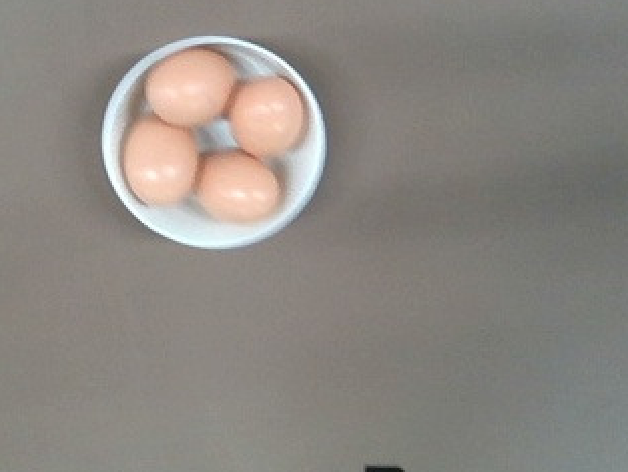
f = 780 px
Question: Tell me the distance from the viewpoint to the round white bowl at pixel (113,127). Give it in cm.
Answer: 41.8

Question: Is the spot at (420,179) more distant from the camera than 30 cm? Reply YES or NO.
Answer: YES

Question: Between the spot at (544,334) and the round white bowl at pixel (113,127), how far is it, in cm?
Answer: 32.0

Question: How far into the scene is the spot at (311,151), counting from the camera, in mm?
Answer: 438

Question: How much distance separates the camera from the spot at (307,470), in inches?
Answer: 22.7

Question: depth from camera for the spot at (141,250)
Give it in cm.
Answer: 48.9

